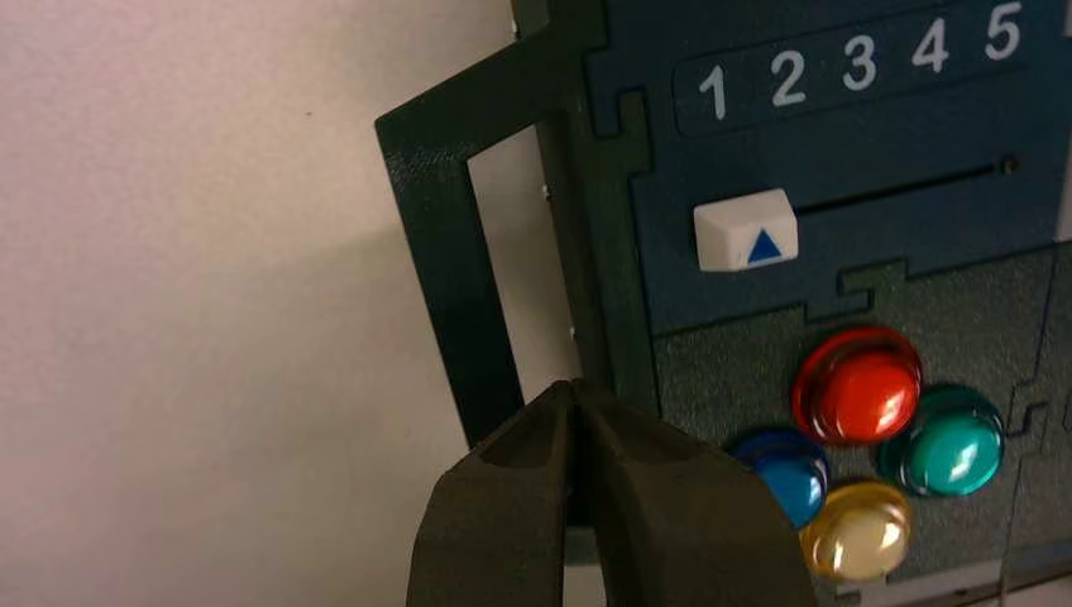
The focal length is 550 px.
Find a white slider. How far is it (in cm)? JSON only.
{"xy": [746, 232], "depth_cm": 10.7}
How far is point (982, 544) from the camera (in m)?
0.167
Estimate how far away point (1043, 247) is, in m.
0.133
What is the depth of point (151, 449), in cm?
22.1
